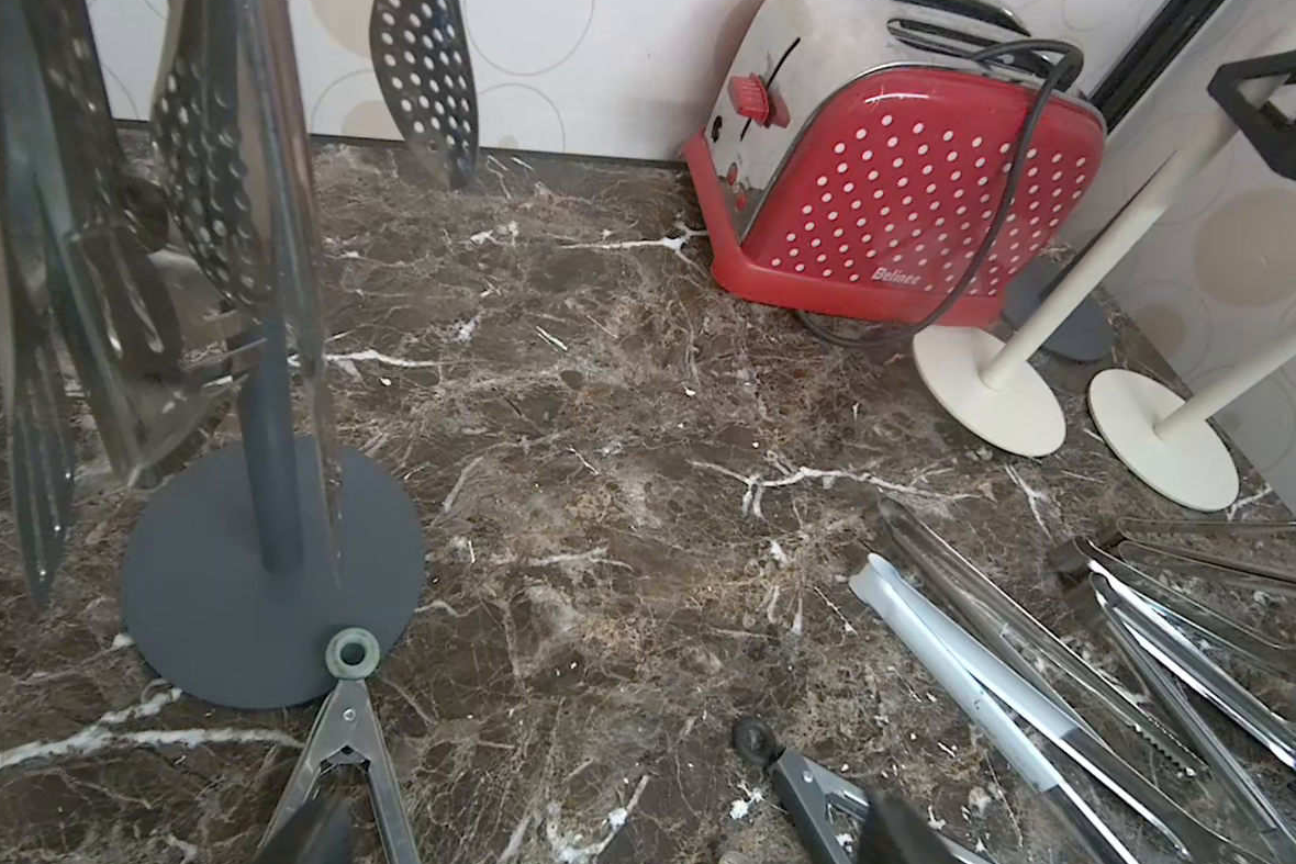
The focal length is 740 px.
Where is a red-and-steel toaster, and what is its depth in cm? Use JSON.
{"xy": [848, 150], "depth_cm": 48.9}
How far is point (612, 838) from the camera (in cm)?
34.3
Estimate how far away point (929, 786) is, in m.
0.401
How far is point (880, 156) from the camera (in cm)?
49.2
